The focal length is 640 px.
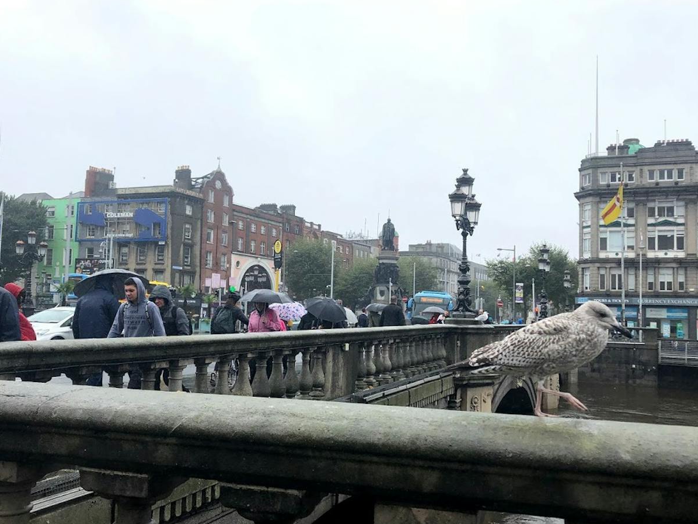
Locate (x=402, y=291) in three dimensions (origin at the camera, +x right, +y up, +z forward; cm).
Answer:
(281, -158, 3341)

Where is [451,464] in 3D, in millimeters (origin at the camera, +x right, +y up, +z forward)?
(262, -519, 1615)

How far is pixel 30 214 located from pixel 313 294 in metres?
31.5

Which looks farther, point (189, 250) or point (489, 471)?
point (189, 250)

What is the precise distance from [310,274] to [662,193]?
38802mm

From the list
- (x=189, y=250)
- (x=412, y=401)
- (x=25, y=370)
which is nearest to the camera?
(x=25, y=370)

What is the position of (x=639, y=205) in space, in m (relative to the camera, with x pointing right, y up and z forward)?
(25.84, 5.02, 56.76)

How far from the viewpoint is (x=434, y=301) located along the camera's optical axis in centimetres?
4647

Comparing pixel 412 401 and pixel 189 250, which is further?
pixel 189 250

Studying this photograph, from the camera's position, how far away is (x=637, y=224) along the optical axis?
56649 millimetres

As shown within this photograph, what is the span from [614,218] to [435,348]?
33.4 meters

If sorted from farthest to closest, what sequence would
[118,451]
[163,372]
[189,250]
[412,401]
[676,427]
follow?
[189,250]
[412,401]
[163,372]
[118,451]
[676,427]

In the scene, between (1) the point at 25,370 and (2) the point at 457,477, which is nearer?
(2) the point at 457,477

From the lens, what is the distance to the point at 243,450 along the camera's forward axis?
1802 mm

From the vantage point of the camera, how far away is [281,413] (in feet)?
5.87

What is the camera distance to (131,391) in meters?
2.07

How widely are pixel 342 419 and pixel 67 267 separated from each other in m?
73.6

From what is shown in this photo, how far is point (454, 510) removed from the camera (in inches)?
66.8

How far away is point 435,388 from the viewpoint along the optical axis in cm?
1115

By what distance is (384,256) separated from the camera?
89.5 feet

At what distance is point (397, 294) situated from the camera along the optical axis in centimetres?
2610

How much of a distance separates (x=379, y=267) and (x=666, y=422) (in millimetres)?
13092

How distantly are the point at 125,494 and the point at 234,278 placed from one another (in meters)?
73.8
